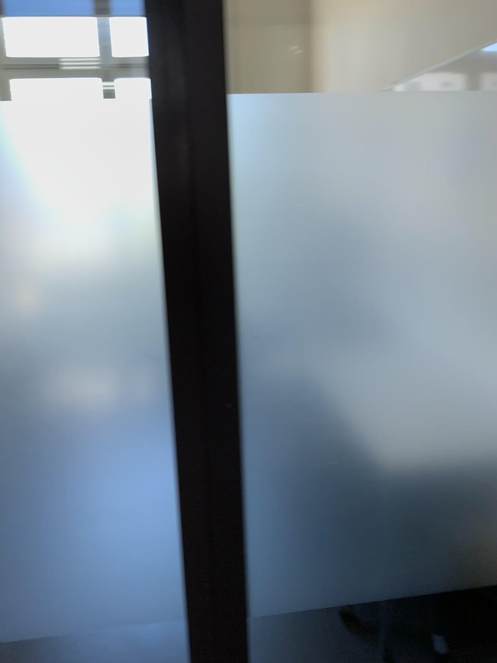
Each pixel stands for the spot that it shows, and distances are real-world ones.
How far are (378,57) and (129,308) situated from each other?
2771mm

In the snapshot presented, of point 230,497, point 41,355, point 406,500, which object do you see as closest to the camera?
point 41,355

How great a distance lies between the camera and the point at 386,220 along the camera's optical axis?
47.1 inches

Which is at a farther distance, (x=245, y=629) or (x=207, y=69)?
(x=245, y=629)

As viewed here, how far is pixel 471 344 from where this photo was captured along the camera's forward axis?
4.27 ft

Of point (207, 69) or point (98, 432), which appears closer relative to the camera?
point (207, 69)

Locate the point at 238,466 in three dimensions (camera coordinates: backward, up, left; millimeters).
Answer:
(-1263, -323, 21)

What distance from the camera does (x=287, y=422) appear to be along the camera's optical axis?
128cm

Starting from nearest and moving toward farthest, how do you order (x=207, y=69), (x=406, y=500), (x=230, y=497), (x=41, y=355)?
1. (x=207, y=69)
2. (x=41, y=355)
3. (x=230, y=497)
4. (x=406, y=500)

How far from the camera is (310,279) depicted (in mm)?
1214

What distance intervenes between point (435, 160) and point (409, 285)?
269 millimetres

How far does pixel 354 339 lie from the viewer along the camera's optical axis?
4.12 feet

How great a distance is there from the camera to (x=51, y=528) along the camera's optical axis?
1.31m

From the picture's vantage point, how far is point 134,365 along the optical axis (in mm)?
1234

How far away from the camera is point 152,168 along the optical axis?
3.72 ft

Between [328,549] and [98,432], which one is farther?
[328,549]

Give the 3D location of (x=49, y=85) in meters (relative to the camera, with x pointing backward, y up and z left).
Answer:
(-1.06, 0.46, 0.38)

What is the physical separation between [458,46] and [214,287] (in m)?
1.93

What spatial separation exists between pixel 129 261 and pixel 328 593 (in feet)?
3.18

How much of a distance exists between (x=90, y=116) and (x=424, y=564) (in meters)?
1.33

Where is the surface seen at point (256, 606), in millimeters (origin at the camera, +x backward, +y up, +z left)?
(-1381, -701, -22)

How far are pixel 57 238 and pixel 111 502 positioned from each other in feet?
2.05

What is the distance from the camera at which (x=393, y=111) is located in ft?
3.77
